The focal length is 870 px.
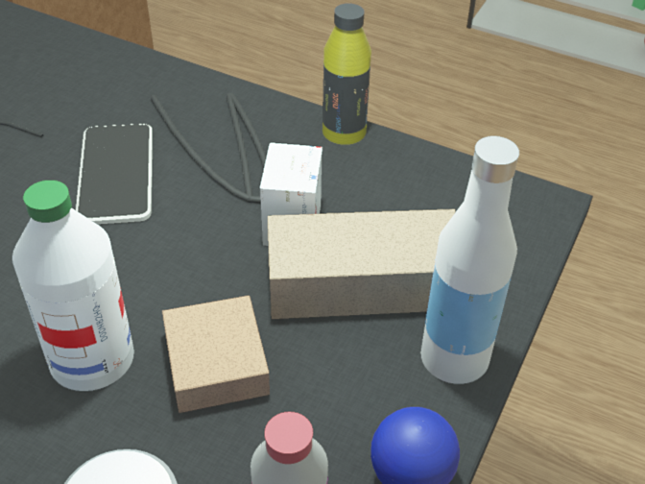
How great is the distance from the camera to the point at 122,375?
0.739m

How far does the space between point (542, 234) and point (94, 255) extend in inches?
17.51

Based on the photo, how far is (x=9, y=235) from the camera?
0.853 m

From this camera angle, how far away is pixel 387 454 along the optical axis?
0.629 meters

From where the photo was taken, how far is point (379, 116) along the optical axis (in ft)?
7.715

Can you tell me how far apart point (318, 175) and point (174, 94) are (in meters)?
0.283

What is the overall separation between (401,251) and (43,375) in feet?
1.051

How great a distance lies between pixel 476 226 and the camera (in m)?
0.624

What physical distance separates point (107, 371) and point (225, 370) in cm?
9.8

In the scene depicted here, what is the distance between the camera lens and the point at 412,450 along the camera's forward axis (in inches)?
24.45

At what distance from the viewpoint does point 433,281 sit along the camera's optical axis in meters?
0.687

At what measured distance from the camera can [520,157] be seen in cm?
224.1

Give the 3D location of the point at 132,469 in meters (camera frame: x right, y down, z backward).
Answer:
(-0.137, 0.164, -0.640)

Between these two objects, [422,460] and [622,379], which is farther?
[622,379]

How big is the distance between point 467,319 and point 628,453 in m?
1.118

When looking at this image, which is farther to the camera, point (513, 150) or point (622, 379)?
point (622, 379)

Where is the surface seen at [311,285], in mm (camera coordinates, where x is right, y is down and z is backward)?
(-9, 38, -756)

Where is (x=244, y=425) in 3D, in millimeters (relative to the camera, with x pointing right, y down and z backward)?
(-63, 148, -707)

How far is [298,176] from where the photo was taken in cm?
80.7

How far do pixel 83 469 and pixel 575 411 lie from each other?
4.149 ft
